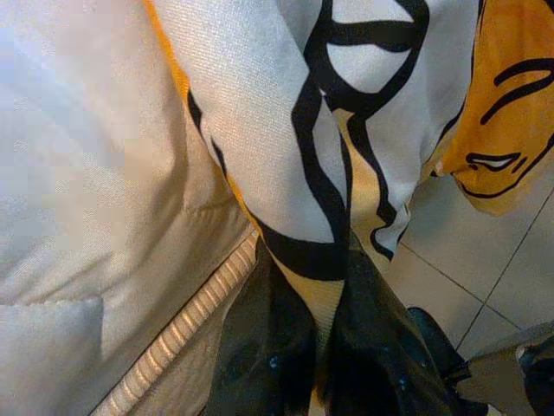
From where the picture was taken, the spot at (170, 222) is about 9cm away.
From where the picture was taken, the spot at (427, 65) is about 10cm away.
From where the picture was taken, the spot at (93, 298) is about 8cm away.
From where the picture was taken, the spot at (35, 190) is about 8cm away.
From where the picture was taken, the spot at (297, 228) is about 6cm away.
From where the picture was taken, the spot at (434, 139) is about 14cm away.
